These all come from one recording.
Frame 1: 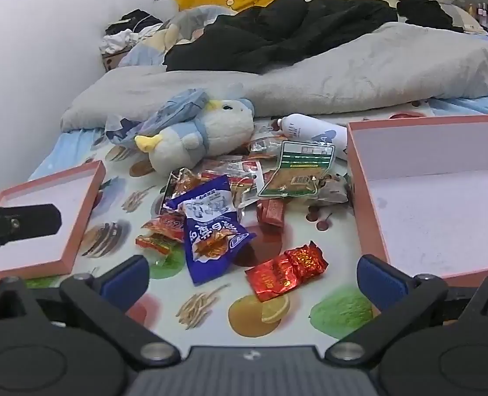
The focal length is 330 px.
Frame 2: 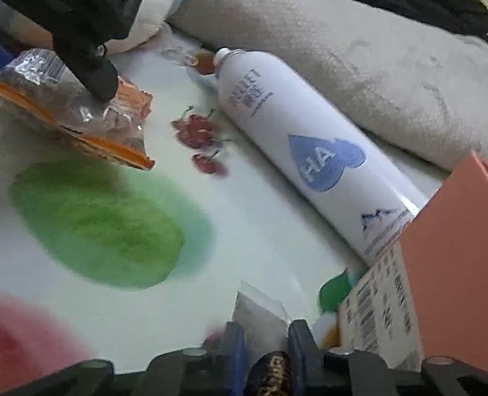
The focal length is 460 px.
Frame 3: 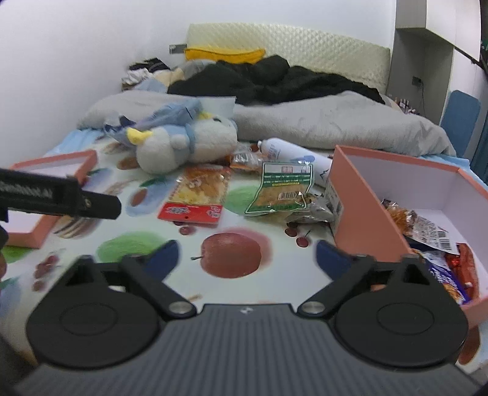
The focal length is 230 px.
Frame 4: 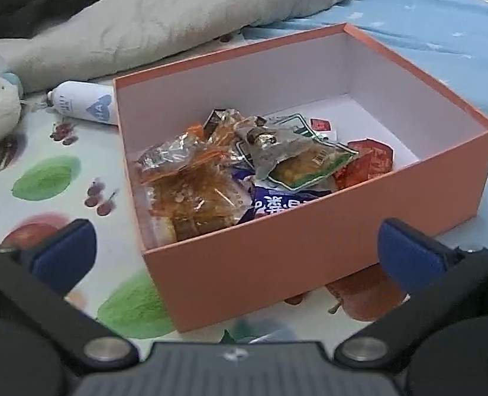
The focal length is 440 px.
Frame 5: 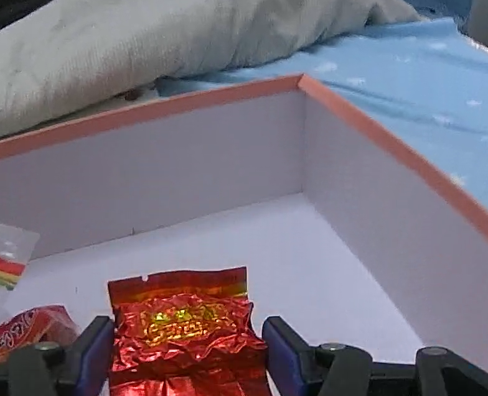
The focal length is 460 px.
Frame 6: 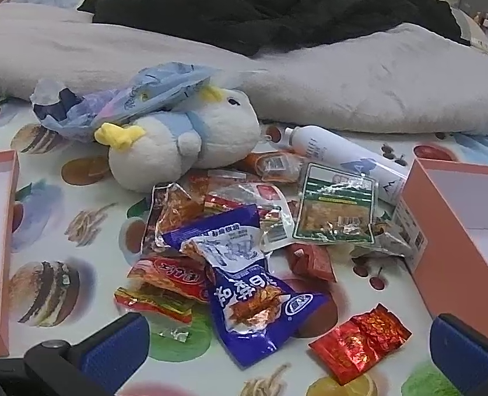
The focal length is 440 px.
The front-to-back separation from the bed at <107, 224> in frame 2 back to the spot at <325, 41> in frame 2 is 19.5 centimetres.
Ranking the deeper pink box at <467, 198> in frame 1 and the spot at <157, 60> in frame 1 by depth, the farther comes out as the spot at <157, 60> in frame 1.
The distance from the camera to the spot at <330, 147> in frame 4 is 50.2 centimetres.
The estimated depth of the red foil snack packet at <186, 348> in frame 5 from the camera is 12.9 centimetres.
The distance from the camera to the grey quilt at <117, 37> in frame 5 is 56.0 centimetres.
